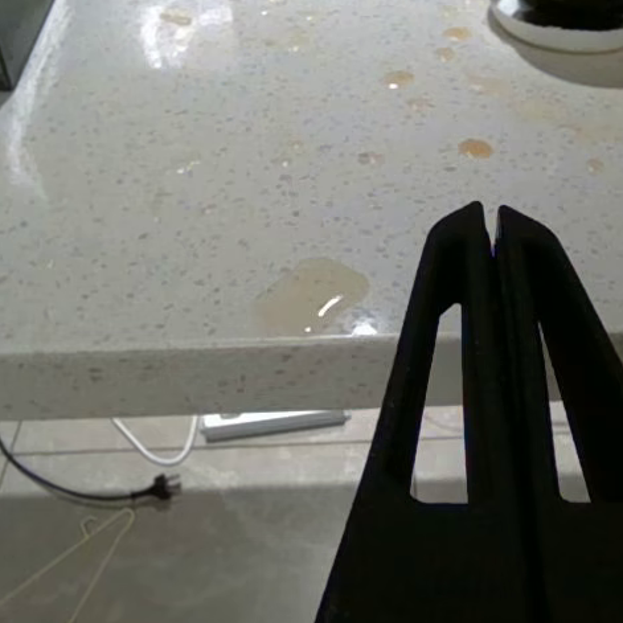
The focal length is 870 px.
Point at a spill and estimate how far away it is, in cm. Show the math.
Location: (318, 291)
Edges: (258, 296), (364, 296)
Apparent span = 364 - 258 = 106 px
True span ≈ 4.1 cm
Distance from the camera = focal length * true span / apparent span = 870 * 4.1 / 106 = 33.7 cm
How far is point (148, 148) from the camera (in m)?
0.405
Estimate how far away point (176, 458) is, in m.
1.299
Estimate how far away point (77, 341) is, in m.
0.314
